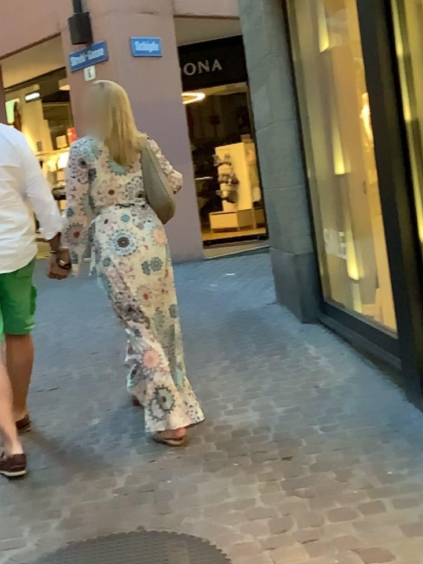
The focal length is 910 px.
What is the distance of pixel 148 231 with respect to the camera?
4.14 m

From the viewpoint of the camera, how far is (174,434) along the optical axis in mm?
4059

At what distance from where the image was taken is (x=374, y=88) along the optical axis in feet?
13.1

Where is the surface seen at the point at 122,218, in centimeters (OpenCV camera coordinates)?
(-40, -29, 414)

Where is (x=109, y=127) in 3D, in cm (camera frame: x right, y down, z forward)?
(-46, -71, 412)

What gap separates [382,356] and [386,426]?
0.96m

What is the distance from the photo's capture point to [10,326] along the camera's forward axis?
13.3ft

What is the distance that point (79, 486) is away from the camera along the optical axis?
3.71 meters

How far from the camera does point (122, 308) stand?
416 centimetres

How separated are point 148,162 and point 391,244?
1.16 meters

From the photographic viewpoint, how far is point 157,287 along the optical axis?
4170 mm

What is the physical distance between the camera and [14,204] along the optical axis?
3915 millimetres

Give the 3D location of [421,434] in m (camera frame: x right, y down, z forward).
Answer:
(0.84, 0.61, 3.79)

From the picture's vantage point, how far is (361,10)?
13.0 feet
